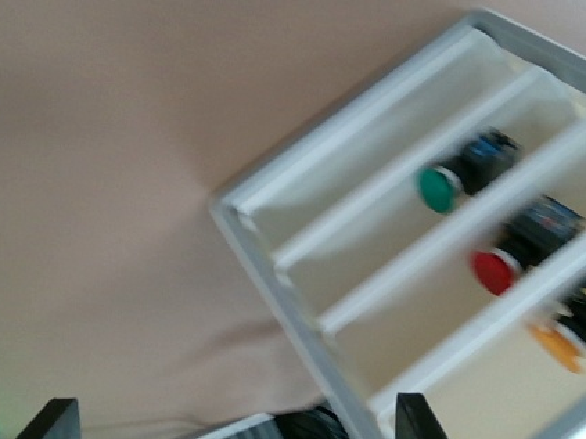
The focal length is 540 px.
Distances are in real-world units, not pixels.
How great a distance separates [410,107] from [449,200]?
9.3cm

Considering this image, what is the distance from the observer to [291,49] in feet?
1.299

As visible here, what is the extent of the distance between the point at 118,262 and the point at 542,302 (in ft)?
1.062

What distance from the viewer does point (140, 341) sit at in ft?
1.761

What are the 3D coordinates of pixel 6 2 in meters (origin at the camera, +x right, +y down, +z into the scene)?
(-0.157, -0.119, 0.284)

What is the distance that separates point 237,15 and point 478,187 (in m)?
0.221

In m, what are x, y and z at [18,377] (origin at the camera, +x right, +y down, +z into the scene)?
(-0.252, 0.145, 0.485)

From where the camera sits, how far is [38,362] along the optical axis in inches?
19.04

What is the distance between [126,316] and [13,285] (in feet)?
0.382

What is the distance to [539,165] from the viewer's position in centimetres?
36.3

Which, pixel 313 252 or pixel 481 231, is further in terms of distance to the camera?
pixel 313 252

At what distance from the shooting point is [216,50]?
367 mm

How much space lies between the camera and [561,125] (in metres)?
0.420

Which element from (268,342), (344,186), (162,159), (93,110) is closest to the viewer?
(93,110)

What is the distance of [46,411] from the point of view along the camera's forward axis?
13.7 cm

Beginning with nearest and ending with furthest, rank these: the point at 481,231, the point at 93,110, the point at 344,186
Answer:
the point at 93,110
the point at 481,231
the point at 344,186

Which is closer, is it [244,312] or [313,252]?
[313,252]

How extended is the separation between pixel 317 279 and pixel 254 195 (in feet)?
0.279

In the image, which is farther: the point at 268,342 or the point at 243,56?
the point at 268,342

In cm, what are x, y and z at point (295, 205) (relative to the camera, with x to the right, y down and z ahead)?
(0.2, -1.2, 46.1)

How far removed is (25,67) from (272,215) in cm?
22.0

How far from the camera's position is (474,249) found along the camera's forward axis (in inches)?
15.46

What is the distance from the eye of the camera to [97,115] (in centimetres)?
35.5
